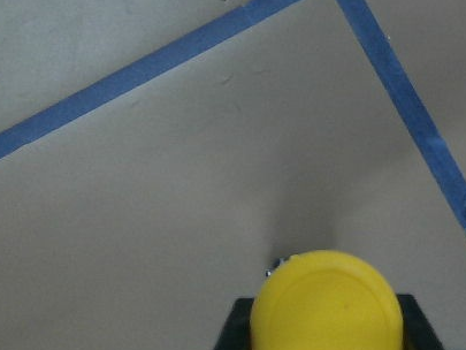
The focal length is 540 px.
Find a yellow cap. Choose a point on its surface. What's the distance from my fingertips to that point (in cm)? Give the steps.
Where the fingertips would meet: pixel (321, 328), depth ~ 16.0 cm
Yellow cap: pixel (327, 314), depth ~ 14.0 cm
Ahead = object depth - fingertip depth = 14.0 - 16.0 = -2.0 cm
Right of the fingertips ~ 0.0 cm
Down from the fingertips ~ -1.1 cm
Distance = sqrt(ahead**2 + right**2 + down**2) = sqrt((-2.0)**2 + 0.0**2 + (-1.1)**2) = 2.3 cm
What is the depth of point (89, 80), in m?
0.228
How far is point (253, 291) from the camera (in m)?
0.214
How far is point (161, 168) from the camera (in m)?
0.221
